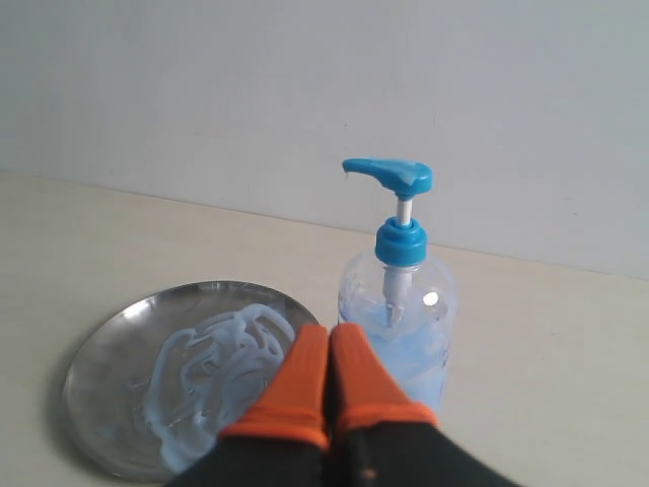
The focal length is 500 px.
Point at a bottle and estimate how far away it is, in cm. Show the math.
Location: (398, 291)
Edge pixels: (340, 283), (454, 286)
Apparent size = sqrt((454 - 340)^2 + (286 - 283)^2) = 114 px
Physical size ≈ 8.3 cm
Distance from the camera = focal length * physical size / apparent size = 500 * 8.3 / 114 = 36.4 cm
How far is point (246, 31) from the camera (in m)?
0.635
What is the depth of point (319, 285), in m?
0.634
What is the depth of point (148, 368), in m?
0.514
